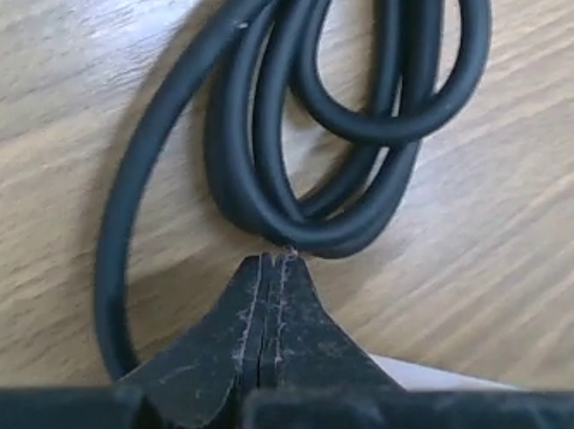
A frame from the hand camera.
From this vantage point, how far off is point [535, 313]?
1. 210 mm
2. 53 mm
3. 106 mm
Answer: 1
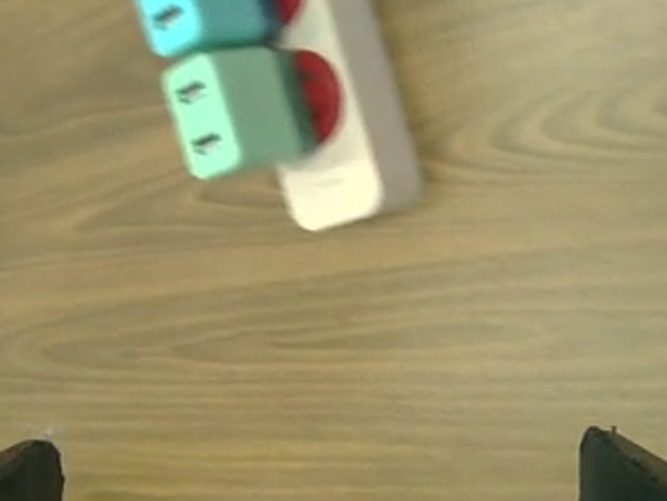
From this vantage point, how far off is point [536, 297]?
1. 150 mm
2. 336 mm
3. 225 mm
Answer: 2
